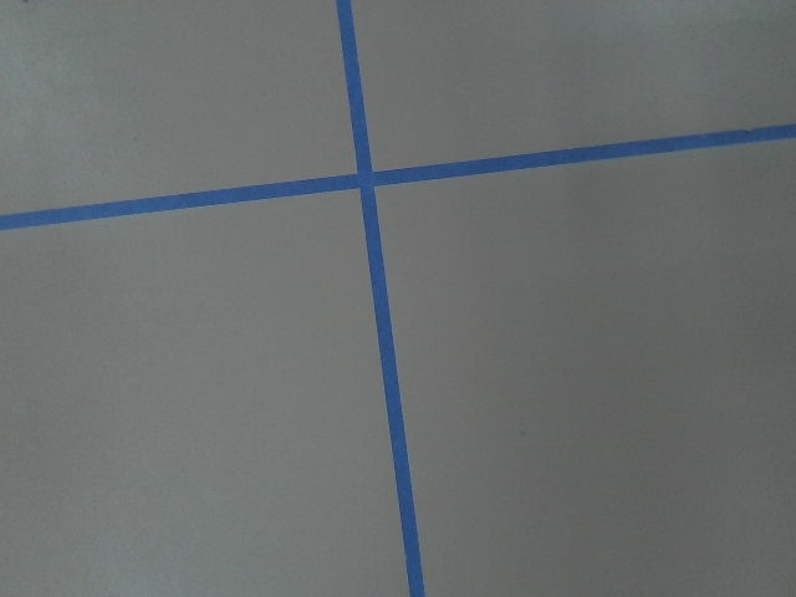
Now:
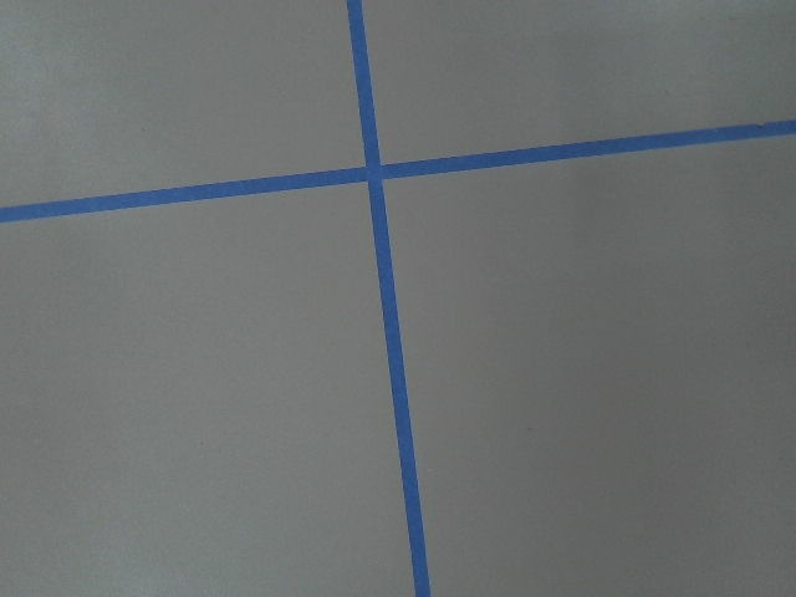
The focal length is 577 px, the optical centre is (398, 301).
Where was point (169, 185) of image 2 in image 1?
[163, 193]
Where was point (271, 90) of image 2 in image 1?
[263, 98]
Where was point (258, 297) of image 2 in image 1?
[251, 304]
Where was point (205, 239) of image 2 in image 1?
[199, 246]
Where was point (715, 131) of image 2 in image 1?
[703, 136]
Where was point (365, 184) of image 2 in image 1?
[356, 191]
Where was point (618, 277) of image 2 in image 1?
[609, 282]
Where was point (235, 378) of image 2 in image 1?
[229, 385]
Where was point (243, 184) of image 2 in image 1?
[236, 192]
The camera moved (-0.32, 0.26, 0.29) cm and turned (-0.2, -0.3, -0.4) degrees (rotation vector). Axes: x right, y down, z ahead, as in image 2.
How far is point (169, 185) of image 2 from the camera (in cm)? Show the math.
Match in image 1: (163, 193)
Lens distortion: small
Corrected for the turn = (163, 193) rotated by (0.2, 0.3, 0.4) degrees = (167, 190)
Parallax in y = 190 - 185 = 5 px, too small to triangulate
Depth by eye ≈ 38.8 cm
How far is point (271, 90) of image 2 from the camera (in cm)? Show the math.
Match in image 1: (263, 98)
Lens distortion: small
Corrected for the turn = (263, 98) rotated by (0.2, 0.3, 0.4) degrees = (267, 95)
Parallax in y = 95 - 90 = 5 px, too small to triangulate
Depth by eye ≈ 39.1 cm
